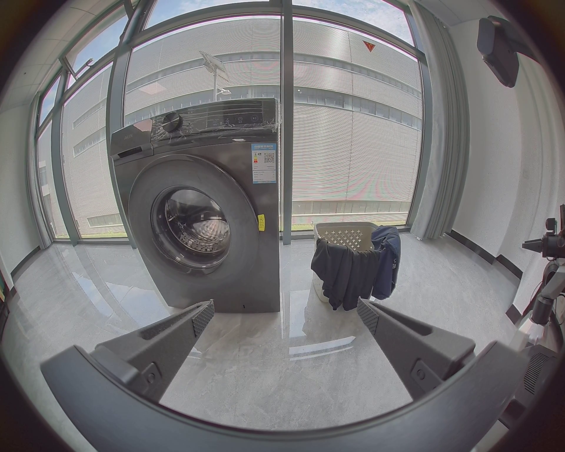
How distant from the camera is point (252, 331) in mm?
592

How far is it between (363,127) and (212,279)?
1520 mm

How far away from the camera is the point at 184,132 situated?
0.333m

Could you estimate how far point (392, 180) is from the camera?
130.8cm

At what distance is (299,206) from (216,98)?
3.563 feet

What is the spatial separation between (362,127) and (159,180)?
1449 mm

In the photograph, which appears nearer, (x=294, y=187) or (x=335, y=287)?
(x=335, y=287)

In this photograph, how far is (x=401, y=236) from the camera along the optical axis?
4.505 feet

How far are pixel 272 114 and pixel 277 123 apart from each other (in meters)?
0.027

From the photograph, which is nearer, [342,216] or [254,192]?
[254,192]

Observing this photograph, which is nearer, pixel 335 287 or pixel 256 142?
pixel 256 142

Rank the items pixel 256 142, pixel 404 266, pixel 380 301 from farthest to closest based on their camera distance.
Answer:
pixel 404 266 → pixel 380 301 → pixel 256 142

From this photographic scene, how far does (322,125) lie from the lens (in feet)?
3.459

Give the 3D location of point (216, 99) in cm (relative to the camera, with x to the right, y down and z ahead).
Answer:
(-47.5, -91.8, 86.2)

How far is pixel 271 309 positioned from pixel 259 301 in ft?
0.276

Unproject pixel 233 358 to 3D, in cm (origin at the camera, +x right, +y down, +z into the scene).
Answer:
(-19.1, 52.3, 47.0)

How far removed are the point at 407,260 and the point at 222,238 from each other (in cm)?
133.3

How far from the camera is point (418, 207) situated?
125.1 cm

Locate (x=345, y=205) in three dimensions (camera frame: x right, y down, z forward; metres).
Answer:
(0.591, -0.187, 1.368)

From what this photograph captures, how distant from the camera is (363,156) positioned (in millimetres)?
1185

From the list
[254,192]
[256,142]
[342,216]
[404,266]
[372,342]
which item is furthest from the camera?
[342,216]

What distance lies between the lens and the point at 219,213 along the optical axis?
0.486 m

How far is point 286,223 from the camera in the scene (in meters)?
1.188
